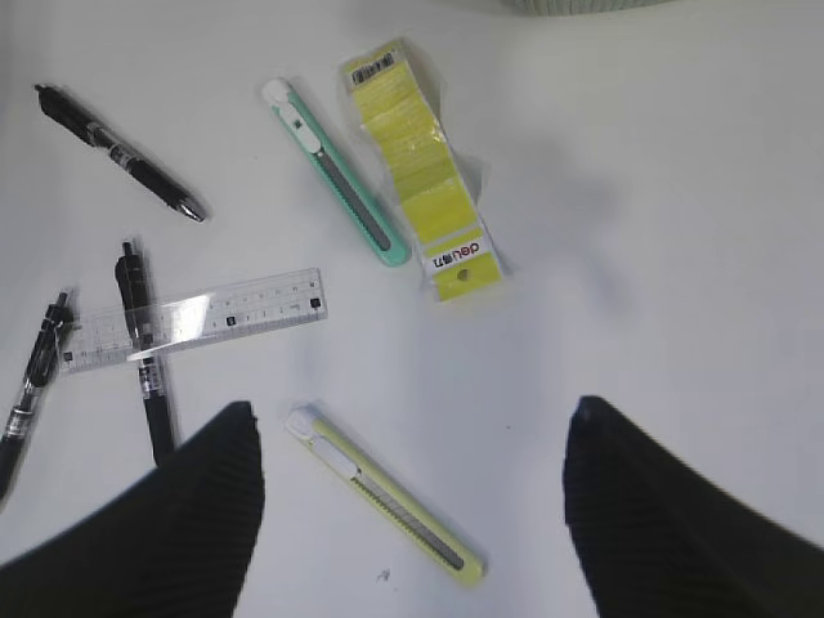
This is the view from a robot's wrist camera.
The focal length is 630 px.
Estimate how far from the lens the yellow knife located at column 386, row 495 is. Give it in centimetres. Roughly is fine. About 33 centimetres
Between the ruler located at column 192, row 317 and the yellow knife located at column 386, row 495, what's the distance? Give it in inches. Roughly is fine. About 6 inches
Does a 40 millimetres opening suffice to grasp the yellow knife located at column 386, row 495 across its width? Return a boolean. True
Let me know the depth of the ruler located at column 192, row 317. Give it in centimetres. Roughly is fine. About 37 centimetres
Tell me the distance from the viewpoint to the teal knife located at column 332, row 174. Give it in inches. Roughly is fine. About 14 inches
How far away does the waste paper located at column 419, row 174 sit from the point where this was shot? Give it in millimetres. About 339 millimetres
